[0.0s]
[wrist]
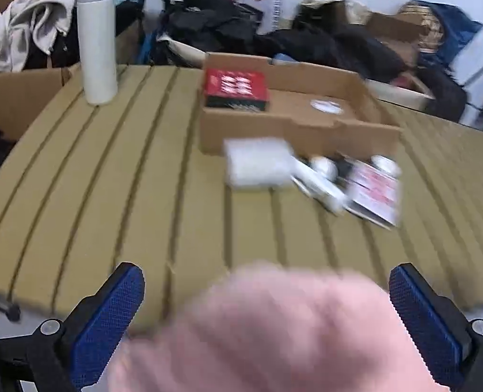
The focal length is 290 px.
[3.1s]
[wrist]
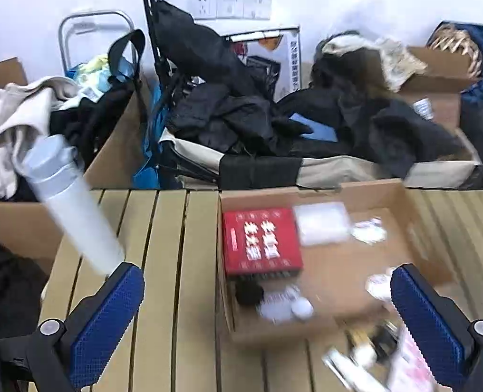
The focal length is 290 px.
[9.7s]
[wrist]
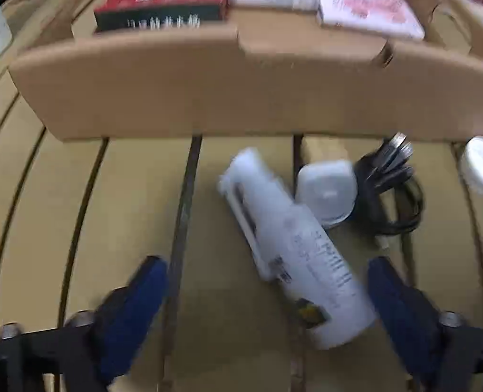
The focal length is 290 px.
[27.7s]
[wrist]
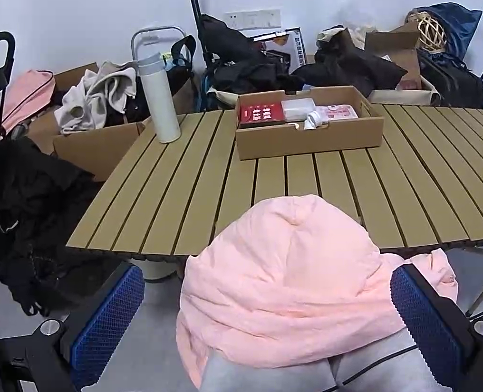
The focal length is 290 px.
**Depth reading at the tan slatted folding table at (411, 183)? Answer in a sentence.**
The tan slatted folding table at (411, 183) appears at a camera distance of 18.5 inches.

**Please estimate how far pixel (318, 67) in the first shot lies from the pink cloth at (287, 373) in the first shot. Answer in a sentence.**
The segment joining pixel (318, 67) in the first shot and the pink cloth at (287, 373) in the first shot has a length of 20.5 inches.

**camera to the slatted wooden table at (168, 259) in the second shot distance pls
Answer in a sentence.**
In camera coordinates, the slatted wooden table at (168, 259) in the second shot has a depth of 16.8 inches.

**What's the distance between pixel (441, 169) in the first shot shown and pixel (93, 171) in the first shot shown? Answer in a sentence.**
The direct distance between pixel (441, 169) in the first shot shown and pixel (93, 171) in the first shot shown works out to 23.4 inches.

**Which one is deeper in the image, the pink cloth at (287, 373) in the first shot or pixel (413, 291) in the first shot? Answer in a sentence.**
For pixel (413, 291) in the first shot versus the pink cloth at (287, 373) in the first shot, the deeper object is the pink cloth at (287, 373) in the first shot.

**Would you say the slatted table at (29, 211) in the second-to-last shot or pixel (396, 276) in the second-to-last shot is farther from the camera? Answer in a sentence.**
Between pixel (396, 276) in the second-to-last shot and the slatted table at (29, 211) in the second-to-last shot, the one that lies farther from the camera is the slatted table at (29, 211) in the second-to-last shot.

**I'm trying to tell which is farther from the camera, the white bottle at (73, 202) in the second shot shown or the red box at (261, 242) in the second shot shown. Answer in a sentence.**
Out of the white bottle at (73, 202) in the second shot shown and the red box at (261, 242) in the second shot shown, the one further from the camera is the red box.

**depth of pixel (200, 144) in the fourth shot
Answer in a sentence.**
Pixel (200, 144) in the fourth shot lies at roughly 26.6 inches from the camera.

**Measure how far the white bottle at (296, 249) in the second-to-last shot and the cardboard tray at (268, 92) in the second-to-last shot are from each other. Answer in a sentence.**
Measured in 3D, the distance from the white bottle at (296, 249) in the second-to-last shot to the cardboard tray at (268, 92) in the second-to-last shot is 2.9 inches.

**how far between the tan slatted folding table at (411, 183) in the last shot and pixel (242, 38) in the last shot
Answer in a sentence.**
The Euclidean distance from the tan slatted folding table at (411, 183) in the last shot to pixel (242, 38) in the last shot measures 32.7 inches.

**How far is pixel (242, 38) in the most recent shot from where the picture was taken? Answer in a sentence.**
The distance between the camera and pixel (242, 38) in the most recent shot comes out to 38.8 inches.

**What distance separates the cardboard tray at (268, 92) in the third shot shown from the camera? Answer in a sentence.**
Along the camera's viewing axis, the cardboard tray at (268, 92) in the third shot shown is 5.2 inches out.

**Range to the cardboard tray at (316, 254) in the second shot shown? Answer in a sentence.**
Measured from the camera, the cardboard tray at (316, 254) in the second shot shown is 16.8 inches away.

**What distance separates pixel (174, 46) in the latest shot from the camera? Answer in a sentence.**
From the lens, pixel (174, 46) in the latest shot is about 39.8 inches away.

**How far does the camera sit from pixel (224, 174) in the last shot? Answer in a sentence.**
The photo places pixel (224, 174) in the last shot at a depth of 22.5 inches.

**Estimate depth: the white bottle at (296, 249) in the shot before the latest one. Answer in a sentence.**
From the lens, the white bottle at (296, 249) in the shot before the latest one is about 4.4 inches away.

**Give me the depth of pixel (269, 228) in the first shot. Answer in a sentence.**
Looking through the camera, pixel (269, 228) in the first shot is about 12.9 inches away.

